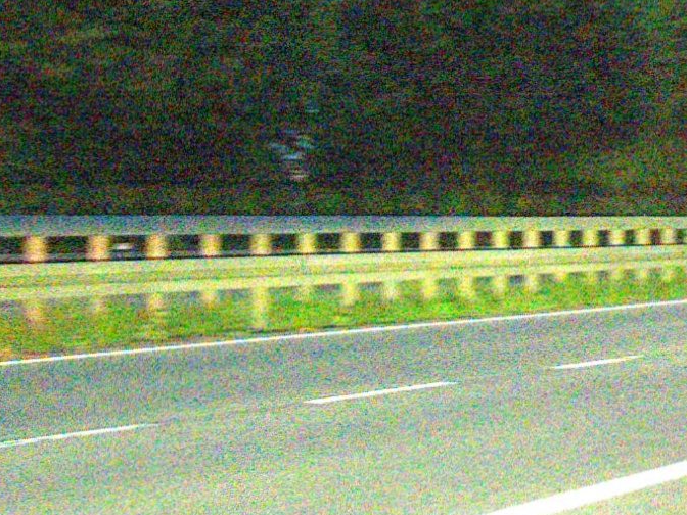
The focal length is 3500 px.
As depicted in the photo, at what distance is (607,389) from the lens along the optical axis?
81.7 feet

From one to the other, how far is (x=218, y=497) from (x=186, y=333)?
48.0 feet

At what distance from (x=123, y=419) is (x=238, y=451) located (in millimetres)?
2047

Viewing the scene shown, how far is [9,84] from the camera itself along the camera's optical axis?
7039 cm

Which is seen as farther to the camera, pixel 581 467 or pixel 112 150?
pixel 112 150

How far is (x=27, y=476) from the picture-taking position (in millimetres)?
17051

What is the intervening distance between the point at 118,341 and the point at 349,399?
6290 mm

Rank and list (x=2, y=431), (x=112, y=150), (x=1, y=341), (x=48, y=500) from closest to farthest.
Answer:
(x=48, y=500) < (x=2, y=431) < (x=1, y=341) < (x=112, y=150)

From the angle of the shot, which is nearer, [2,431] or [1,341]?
[2,431]

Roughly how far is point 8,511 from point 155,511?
2.13 ft

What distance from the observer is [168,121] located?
77644 mm

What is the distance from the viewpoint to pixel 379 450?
19050mm

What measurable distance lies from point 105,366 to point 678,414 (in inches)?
213

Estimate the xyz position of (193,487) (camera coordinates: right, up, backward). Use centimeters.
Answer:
(-71, -108, -1661)

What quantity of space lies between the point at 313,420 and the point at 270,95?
57.9 m

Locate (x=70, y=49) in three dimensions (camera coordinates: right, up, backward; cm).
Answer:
(-543, 412, -7011)

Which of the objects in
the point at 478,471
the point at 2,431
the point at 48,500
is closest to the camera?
the point at 48,500

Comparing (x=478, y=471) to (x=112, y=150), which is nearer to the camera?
(x=478, y=471)

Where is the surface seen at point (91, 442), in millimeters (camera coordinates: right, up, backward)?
(-1356, -993, -19029)

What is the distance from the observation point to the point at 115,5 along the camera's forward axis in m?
70.4

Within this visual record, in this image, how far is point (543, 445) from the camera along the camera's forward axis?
64.8ft

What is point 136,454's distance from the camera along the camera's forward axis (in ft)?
60.4

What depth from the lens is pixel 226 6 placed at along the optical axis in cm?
7539
